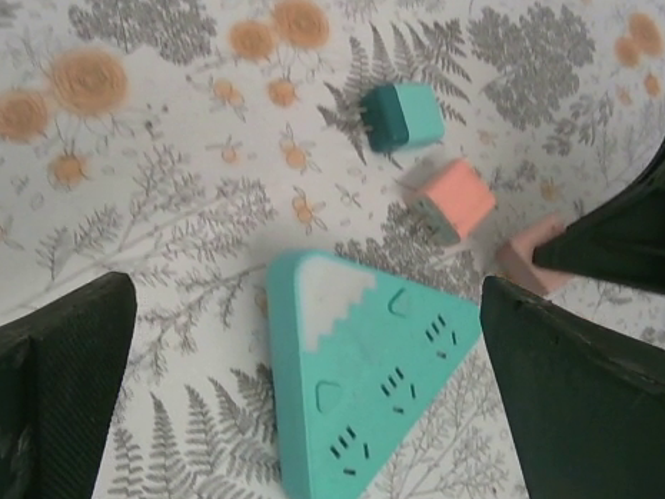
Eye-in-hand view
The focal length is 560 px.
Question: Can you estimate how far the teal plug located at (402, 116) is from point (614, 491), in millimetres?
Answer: Approx. 294 mm.

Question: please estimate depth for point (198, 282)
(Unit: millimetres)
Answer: Approx. 307 mm.

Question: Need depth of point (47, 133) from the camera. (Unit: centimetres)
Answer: Approx. 28.7 cm.

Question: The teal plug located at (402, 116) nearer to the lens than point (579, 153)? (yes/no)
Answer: Yes.

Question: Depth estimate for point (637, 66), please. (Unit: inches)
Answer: Approx. 20.5 in.

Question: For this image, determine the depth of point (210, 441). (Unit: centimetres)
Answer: Approx. 29.5 cm.

